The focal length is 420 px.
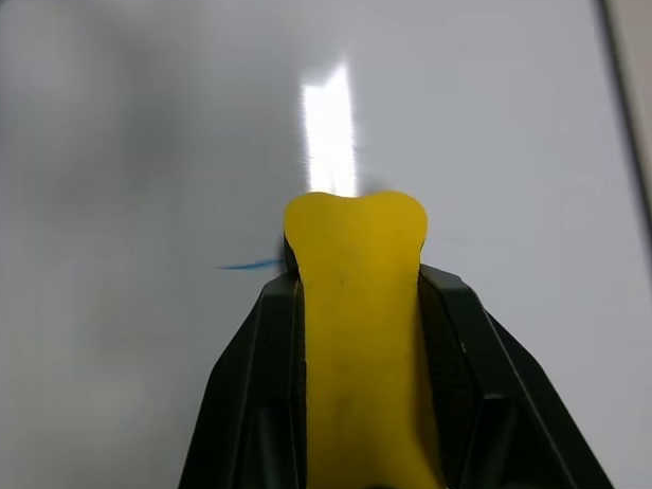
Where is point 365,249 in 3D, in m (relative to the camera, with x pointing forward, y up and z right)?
(0.092, -0.001, 0.009)

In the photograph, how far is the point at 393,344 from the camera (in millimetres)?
83

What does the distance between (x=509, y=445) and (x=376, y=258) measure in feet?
0.141

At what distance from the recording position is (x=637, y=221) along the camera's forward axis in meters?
0.135

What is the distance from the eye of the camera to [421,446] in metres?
0.076

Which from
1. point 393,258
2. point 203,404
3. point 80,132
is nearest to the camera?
point 203,404

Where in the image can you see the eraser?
(357, 341)

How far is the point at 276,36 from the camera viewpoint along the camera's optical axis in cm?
13.0

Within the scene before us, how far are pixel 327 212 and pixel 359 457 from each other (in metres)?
0.050

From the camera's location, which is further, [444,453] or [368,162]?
[368,162]

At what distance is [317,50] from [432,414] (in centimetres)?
11.0

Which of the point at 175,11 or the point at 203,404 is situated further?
the point at 175,11

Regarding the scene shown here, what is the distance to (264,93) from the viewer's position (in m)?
0.127

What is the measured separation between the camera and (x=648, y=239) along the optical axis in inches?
5.33

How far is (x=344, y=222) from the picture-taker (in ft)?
0.309

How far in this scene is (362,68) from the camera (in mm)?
132

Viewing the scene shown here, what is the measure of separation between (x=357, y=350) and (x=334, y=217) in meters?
0.030

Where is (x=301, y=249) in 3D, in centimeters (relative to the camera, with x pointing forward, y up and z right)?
(9.2, -0.1, -0.5)
